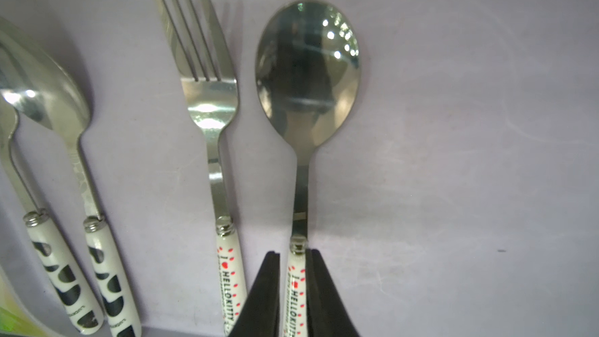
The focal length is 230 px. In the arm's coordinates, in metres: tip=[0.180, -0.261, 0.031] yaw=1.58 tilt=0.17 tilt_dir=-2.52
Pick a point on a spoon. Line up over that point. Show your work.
Spoon: at (307, 69)
Going straight down, the gripper lands at: (295, 245)
Error right in the picture ≈ 0.005 m
Error up in the picture ≈ 0.073 m
Picture right, in the arm's axes = (cos(yaw), sin(yaw)) = (cos(1.58), sin(1.58)) = (-0.009, 1.000)
Picture up, in the arm's axes = (-sin(yaw), cos(yaw)) = (-1.000, -0.009)
Move = error right * picture right + error up * picture up = 0.005 * (-0.009, 1.000) + 0.073 * (-1.000, -0.009) = (-0.073, 0.004) m
Goal = tip + move = (0.180, -0.261) + (-0.073, 0.004) = (0.107, -0.257) m
Distance to move = sqrt((-0.073)^2 + 0.004^2) = 0.073 m
Lined up already (within 0.02 m)? 0.073 >= 0.02, so no
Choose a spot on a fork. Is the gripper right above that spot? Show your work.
Fork: at (208, 95)
Going straight down, the gripper lands at: (295, 245)
Error right in the picture ≈ -0.036 m
Error up in the picture ≈ 0.062 m
Picture right, in the arm's axes = (cos(yaw), sin(yaw)) = (cos(1.58), sin(1.58)) = (-0.009, 1.000)
Picture up, in the arm's axes = (-sin(yaw), cos(yaw)) = (-1.000, -0.009)
Move = error right * picture right + error up * picture up = -0.036 * (-0.009, 1.000) + 0.062 * (-1.000, -0.009) = (-0.062, -0.037) m
Goal = tip + move = (0.180, -0.261) + (-0.062, -0.037) = (0.118, -0.298) m
Distance to move = sqrt((-0.062)^2 + (-0.037)^2) = 0.072 m
Lined up (within 0.02 m)? 0.072 >= 0.02, so no
